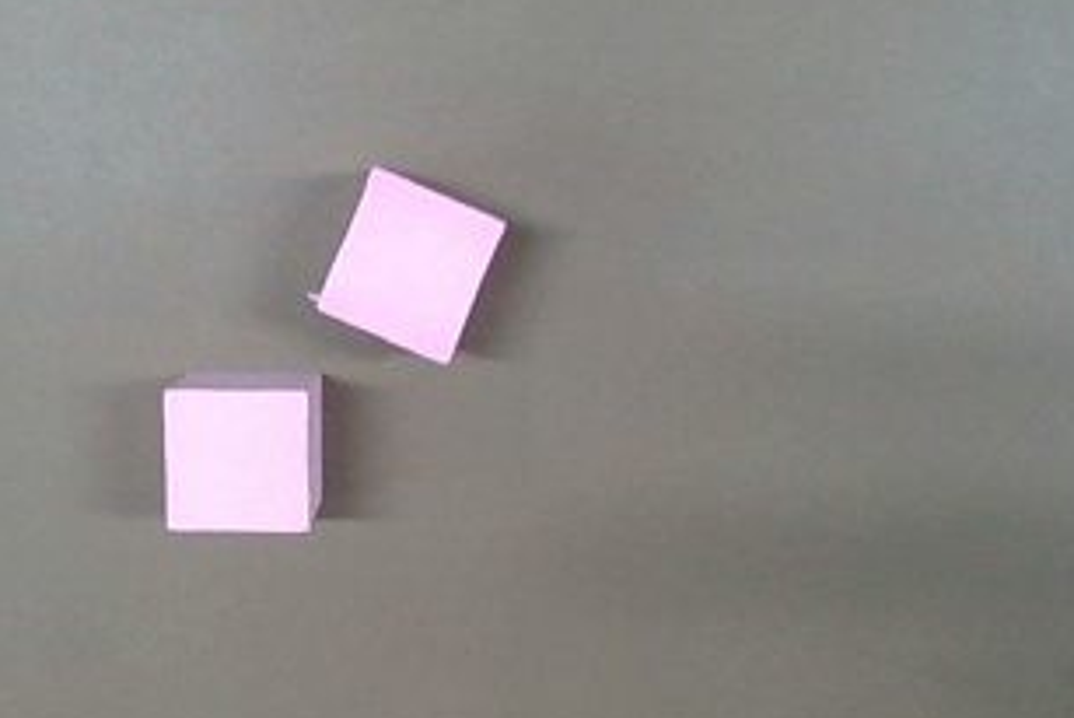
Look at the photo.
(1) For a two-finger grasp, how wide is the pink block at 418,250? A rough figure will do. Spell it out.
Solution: Two inches.
